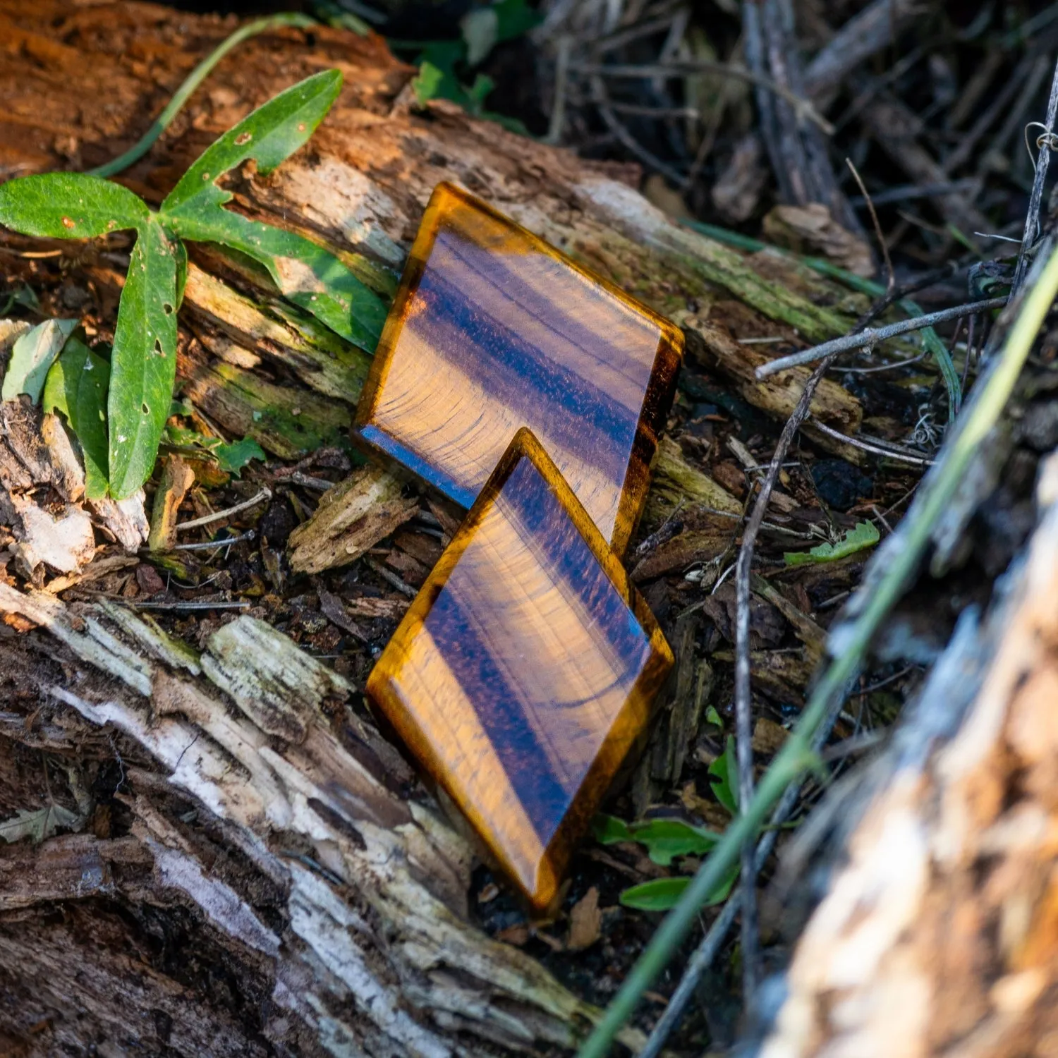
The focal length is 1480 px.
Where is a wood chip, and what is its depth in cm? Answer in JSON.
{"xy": [350, 520], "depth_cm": 17.1}
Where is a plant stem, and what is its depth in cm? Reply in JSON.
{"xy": [194, 84], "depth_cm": 20.0}
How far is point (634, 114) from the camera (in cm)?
24.2
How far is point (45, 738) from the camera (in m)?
0.164
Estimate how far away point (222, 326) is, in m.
0.184
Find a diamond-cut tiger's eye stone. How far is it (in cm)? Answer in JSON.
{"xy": [524, 666], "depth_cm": 15.3}
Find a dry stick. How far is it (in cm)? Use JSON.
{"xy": [745, 675], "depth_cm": 14.9}
